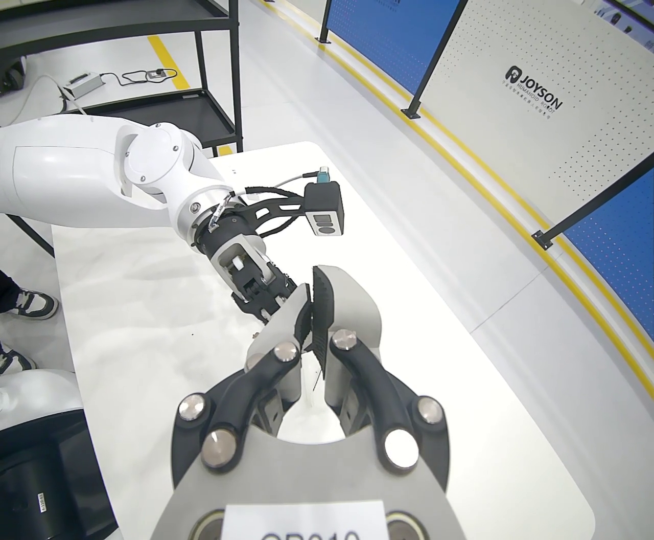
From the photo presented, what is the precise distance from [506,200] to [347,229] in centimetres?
185.6

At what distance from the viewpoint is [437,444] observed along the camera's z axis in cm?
6.3

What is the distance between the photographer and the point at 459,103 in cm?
183.2

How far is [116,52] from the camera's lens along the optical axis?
1987mm

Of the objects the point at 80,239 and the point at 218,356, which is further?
the point at 80,239

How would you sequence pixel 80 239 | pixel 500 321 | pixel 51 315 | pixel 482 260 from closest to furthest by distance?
pixel 80 239 < pixel 51 315 < pixel 500 321 < pixel 482 260

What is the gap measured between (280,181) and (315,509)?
1.868 ft

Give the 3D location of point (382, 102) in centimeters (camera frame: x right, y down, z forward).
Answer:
(56.4, -157.0, 219.8)

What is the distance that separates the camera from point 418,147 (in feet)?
6.341

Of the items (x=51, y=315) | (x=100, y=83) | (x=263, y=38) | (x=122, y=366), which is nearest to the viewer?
(x=122, y=366)

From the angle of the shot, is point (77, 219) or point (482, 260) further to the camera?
point (482, 260)

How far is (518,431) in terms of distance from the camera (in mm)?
382

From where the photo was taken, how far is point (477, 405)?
391 millimetres

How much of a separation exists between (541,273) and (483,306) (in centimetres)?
60.8

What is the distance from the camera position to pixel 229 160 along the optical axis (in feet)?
1.822

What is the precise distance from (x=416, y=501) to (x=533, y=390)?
1579 mm

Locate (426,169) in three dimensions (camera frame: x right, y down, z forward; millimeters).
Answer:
(790, -764, 1806)

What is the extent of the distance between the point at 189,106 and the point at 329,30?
2.519 metres

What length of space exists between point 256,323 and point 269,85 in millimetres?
2349

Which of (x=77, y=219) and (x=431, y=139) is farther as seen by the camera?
(x=431, y=139)

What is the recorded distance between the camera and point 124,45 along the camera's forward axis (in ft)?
6.789

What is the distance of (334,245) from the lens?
0.495 meters

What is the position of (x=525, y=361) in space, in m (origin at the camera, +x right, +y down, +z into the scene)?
(1.038, 0.458, 1.207)
